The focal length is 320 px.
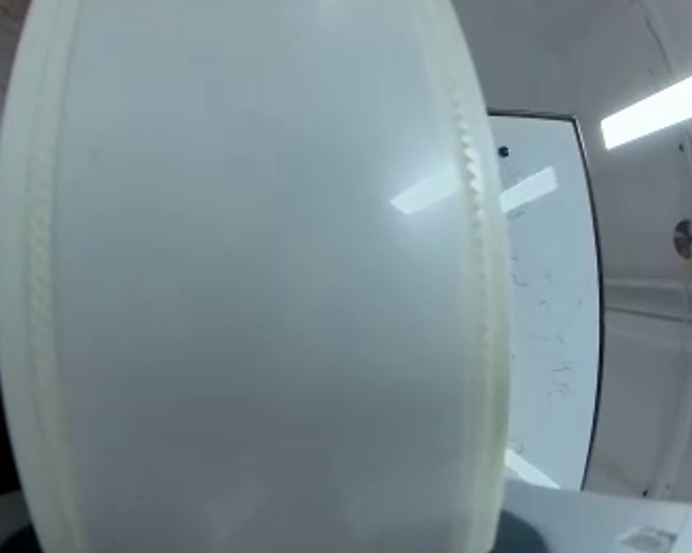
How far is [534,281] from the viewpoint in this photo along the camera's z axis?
0.87 metres

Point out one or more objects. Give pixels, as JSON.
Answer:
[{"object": "white slab", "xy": [256, 239]}]

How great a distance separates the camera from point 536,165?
2.917 feet

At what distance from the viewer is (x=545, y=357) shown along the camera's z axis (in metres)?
0.87

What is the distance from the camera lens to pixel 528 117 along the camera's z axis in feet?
2.94

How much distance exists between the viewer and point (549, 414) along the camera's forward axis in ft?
2.84

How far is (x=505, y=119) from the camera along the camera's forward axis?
88.3 cm

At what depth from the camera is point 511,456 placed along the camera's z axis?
0.85m
